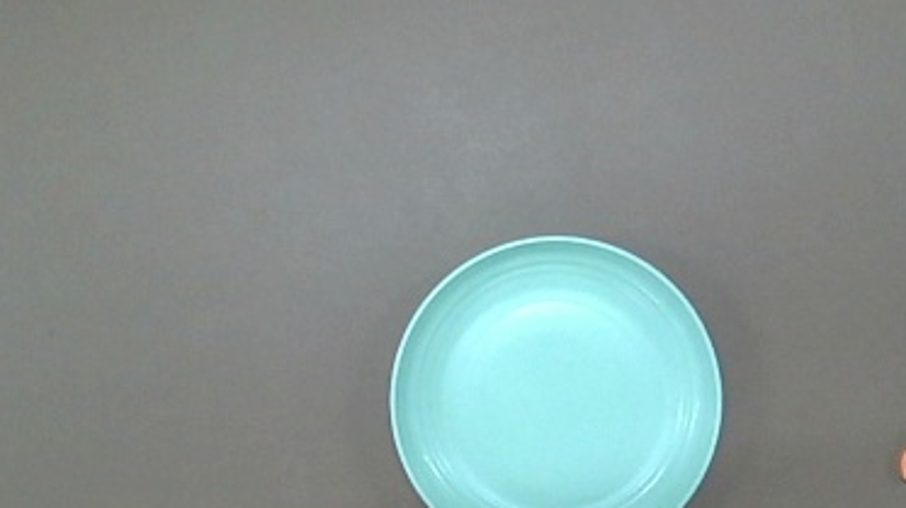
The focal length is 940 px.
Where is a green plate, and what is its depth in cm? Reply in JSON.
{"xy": [557, 377], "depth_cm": 57.9}
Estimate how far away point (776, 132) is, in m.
0.578
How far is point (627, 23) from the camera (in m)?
0.574
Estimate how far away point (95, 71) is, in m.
0.572
